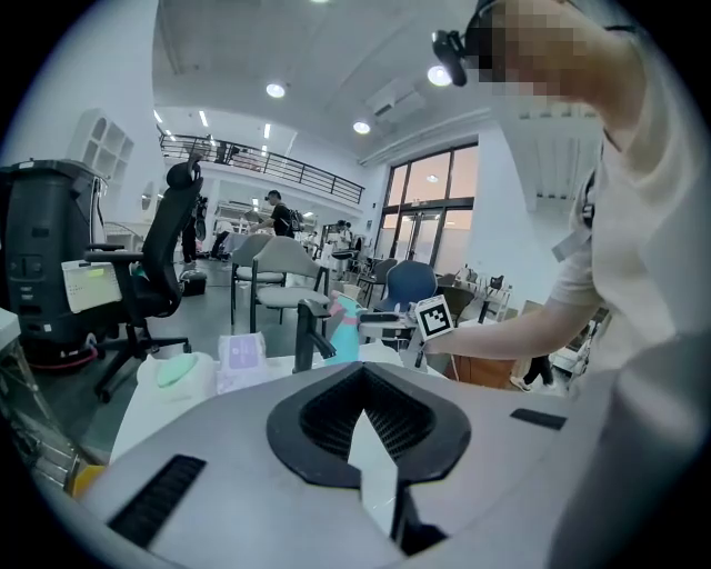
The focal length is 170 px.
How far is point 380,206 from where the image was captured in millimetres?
5817

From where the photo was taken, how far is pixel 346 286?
2.576 m

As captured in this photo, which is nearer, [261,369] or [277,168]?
[261,369]

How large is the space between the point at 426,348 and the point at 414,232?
196.28 inches

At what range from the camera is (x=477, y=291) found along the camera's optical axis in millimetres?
2475

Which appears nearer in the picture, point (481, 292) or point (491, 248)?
point (481, 292)

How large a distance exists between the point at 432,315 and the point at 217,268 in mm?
4134

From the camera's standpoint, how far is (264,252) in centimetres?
105.0

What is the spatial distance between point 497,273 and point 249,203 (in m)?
8.038

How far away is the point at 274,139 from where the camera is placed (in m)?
4.840

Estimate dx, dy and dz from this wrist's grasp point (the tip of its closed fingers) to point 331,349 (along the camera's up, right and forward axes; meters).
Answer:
(-0.062, -0.055, 0.164)

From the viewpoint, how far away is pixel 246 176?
155.21 inches

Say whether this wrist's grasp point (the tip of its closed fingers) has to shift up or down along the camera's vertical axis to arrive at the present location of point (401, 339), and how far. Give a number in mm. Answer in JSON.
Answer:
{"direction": "down", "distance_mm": 68}

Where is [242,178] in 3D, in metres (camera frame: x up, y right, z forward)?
(3.092, -3.438, 3.915)

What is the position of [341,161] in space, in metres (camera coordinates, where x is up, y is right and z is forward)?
(4.683, -0.668, 5.660)

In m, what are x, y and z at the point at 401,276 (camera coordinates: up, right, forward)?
(0.057, 0.379, 1.460)

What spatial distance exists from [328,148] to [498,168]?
18.320 feet

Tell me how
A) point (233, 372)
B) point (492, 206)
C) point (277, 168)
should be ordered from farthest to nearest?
1. point (277, 168)
2. point (492, 206)
3. point (233, 372)

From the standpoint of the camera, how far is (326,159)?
533.6cm

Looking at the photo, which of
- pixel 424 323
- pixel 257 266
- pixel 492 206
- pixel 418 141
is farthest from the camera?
pixel 418 141

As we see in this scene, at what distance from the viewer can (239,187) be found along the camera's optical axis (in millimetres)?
4212

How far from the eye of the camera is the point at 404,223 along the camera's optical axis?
5130 mm

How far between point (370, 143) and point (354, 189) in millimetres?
1844

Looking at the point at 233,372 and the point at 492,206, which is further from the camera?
the point at 492,206

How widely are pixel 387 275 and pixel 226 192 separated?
253.27 inches

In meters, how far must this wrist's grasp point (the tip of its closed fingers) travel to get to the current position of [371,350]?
0.418

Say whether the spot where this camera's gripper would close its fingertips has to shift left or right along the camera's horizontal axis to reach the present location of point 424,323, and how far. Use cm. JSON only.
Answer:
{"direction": "right", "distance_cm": 12.2}
